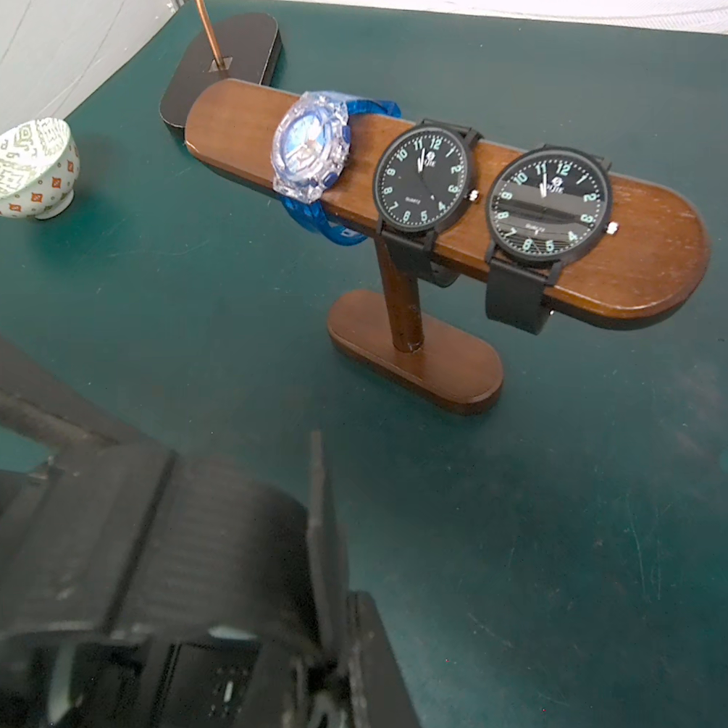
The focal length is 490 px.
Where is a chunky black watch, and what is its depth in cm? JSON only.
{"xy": [426, 195], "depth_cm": 18.6}
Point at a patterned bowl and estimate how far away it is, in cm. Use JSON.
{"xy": [24, 195], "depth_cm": 46.6}
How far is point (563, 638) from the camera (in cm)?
23.5
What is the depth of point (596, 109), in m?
0.424
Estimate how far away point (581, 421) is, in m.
0.287
